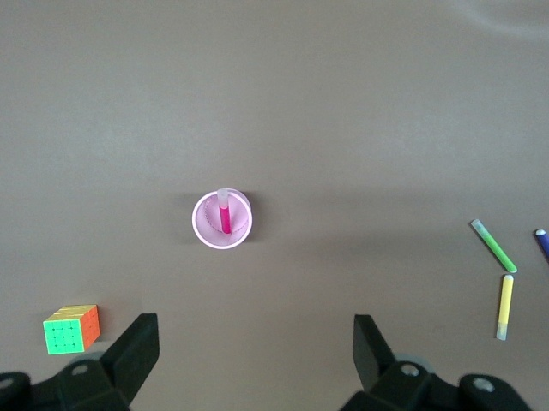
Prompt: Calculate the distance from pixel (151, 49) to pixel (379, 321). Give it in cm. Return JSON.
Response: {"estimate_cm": 64.5}

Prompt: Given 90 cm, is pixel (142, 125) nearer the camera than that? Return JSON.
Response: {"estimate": true}

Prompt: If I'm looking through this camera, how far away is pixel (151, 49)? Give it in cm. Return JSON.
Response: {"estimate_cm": 55.9}

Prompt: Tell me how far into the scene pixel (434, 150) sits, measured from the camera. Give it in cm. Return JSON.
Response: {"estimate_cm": 60.8}

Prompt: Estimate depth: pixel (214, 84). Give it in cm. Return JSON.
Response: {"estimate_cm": 57.2}

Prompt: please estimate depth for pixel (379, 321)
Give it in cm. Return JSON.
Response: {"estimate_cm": 64.3}

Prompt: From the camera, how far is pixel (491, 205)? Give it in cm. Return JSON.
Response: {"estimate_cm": 62.8}

